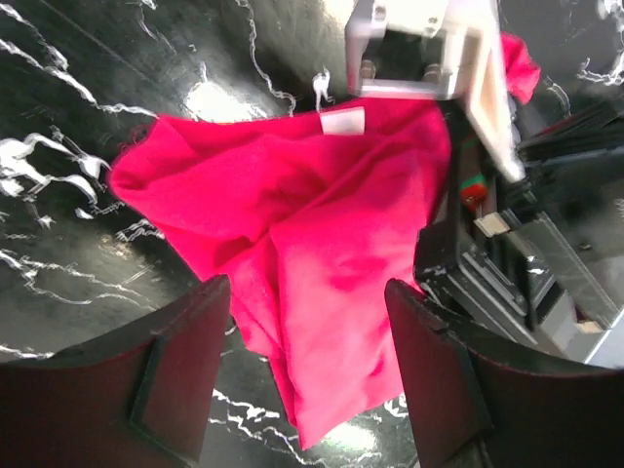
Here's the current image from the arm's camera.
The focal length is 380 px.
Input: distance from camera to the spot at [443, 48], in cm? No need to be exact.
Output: Close to 11 centimeters.
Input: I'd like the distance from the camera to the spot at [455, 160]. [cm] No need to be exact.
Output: Maybe 14 centimeters.
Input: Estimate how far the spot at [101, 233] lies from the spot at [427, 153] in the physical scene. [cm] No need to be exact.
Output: Straight line: 18 centimeters.
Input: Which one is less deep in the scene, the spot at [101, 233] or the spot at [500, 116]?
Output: I'd say the spot at [500, 116].
